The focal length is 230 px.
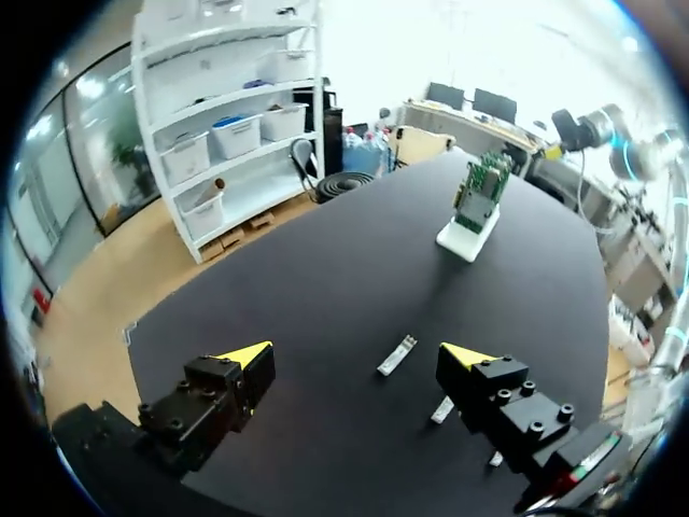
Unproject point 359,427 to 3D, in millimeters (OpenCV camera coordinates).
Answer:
(4, 163, 183)

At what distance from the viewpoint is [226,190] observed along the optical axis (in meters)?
1.653

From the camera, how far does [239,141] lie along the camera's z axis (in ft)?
3.527

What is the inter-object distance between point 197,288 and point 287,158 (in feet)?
6.265

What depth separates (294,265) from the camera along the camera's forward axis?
331 millimetres

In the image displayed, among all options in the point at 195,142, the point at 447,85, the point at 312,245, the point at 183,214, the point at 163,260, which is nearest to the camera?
the point at 312,245

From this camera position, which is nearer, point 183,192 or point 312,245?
point 312,245

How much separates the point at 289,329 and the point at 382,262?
0.558ft

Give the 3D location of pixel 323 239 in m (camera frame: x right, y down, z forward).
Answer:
(-0.052, -0.039, 0.373)

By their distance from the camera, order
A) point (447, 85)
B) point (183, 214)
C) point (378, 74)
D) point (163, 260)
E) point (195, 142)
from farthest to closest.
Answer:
point (447, 85) → point (378, 74) → point (163, 260) → point (183, 214) → point (195, 142)

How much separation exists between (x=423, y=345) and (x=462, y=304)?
9.1cm

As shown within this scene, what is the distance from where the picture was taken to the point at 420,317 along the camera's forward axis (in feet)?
0.914

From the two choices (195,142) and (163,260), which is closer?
(195,142)

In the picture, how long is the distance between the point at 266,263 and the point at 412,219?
281mm

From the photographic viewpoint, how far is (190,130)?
3.559 ft

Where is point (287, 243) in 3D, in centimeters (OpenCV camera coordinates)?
(-11.1, -3.2, 36.2)

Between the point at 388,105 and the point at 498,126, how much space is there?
145.4 centimetres

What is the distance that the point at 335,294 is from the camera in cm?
30.0

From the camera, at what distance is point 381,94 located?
87.65 inches

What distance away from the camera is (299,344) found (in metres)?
0.247

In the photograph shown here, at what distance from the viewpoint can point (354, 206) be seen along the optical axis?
44.8 cm

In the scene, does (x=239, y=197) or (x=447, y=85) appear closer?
(x=239, y=197)

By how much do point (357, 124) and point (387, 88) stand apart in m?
0.668
